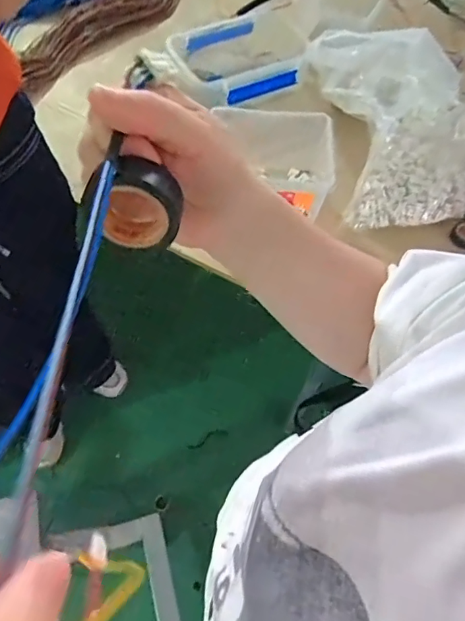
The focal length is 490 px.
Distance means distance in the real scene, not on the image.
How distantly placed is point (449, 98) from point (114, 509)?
1.16 m

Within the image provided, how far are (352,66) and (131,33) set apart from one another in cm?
47.7

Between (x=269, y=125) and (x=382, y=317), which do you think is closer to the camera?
(x=382, y=317)

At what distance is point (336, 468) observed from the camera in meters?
0.25

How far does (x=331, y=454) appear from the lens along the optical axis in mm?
255

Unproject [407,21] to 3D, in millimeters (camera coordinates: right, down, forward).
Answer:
(415, -686, 1155)

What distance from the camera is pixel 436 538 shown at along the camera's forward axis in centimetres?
20.4

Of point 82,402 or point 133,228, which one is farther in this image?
point 82,402

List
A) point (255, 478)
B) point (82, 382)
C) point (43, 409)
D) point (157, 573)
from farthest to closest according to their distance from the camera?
point (82, 382) > point (157, 573) > point (255, 478) > point (43, 409)

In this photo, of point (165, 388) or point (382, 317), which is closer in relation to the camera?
point (382, 317)

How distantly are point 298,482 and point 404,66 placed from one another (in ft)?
2.54

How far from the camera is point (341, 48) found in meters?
0.83

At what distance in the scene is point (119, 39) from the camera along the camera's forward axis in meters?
1.02

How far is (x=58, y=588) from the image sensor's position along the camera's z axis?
5.85 inches

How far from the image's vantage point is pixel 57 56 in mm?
972

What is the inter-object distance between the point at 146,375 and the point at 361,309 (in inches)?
36.42

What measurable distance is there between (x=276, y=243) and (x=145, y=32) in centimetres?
93.2

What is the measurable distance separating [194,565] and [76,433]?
1.422ft

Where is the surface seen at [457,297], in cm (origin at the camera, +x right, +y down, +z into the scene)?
(11.9, -0.7, 25.9)

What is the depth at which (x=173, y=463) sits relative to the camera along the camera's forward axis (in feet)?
4.04

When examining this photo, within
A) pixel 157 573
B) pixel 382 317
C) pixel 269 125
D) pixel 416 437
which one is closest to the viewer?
pixel 416 437

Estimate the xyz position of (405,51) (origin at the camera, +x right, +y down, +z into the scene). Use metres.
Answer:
(0.285, -0.425, 0.800)

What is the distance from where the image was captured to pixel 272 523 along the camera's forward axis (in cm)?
25.5
